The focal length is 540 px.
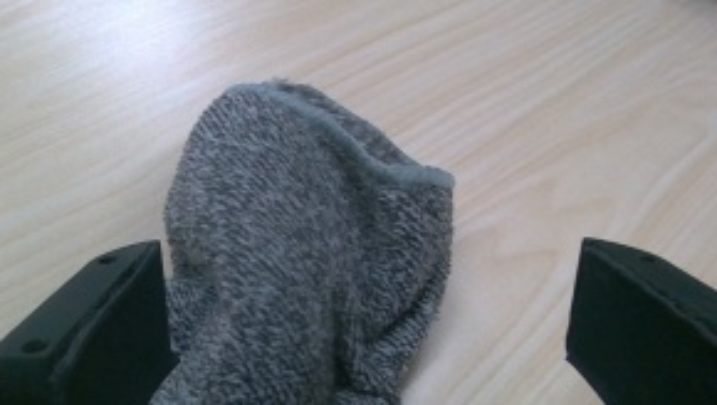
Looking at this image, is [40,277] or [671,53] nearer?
[40,277]

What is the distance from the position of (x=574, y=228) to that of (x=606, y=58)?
0.12 metres

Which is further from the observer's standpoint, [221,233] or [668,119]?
[668,119]

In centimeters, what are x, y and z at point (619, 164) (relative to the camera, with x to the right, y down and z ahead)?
(11.3, -1.6, 24.3)

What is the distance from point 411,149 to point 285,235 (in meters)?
0.11

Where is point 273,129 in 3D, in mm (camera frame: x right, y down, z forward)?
(-25, -21, 156)

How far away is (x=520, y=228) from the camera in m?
0.21

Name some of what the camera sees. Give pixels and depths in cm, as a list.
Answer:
- grey knitted sock (312, 312): 12.8 cm

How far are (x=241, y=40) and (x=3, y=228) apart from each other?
0.14m

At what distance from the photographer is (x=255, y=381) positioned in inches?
4.51

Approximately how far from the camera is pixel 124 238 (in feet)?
0.62

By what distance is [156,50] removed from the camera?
0.25m

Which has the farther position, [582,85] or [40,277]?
[582,85]

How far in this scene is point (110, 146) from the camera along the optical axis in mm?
212

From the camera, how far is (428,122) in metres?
0.24

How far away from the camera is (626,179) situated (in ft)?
0.78

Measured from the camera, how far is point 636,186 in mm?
236
